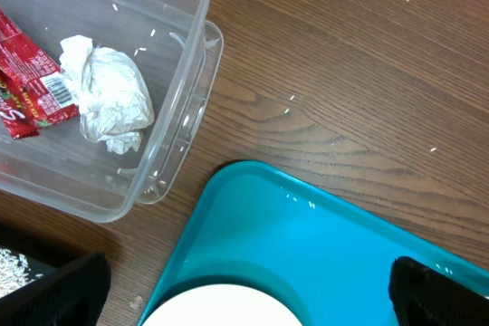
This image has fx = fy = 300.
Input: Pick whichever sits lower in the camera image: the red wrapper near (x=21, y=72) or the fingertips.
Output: The fingertips.
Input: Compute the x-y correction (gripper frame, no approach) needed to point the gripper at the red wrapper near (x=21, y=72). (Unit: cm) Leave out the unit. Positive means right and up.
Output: (-19.6, 3.3)
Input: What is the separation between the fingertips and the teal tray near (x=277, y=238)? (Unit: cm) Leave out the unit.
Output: 21.7
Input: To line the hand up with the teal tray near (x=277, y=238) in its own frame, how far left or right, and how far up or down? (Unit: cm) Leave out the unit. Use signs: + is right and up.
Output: (2.8, -13.2)
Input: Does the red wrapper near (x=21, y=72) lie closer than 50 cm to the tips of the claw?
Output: Yes.
